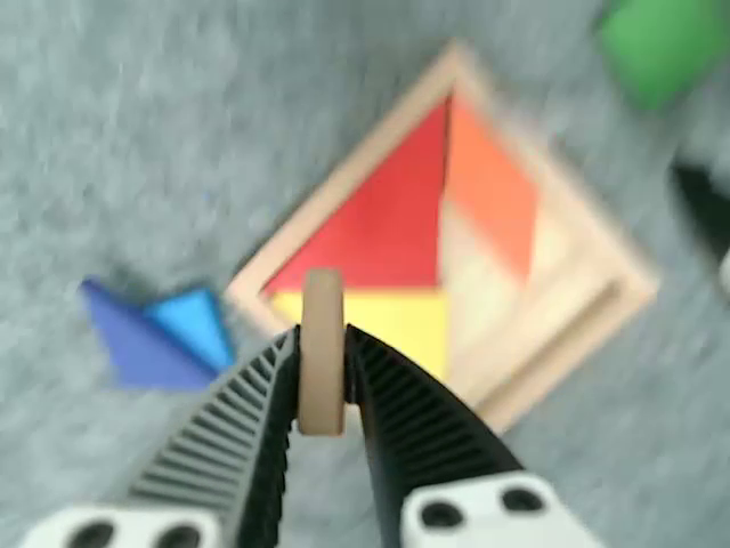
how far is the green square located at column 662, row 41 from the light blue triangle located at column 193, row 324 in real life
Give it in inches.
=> I'd say 7.3 in.
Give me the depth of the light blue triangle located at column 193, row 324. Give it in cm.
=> It's about 20.0 cm away.
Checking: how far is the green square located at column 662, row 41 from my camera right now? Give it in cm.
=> The camera is 15.9 cm from the green square located at column 662, row 41.
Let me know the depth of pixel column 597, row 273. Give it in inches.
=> Estimated at 7.1 in.
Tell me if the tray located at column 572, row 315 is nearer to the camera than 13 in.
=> yes
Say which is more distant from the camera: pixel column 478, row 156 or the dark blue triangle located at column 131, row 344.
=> The dark blue triangle located at column 131, row 344 is the more distant one.
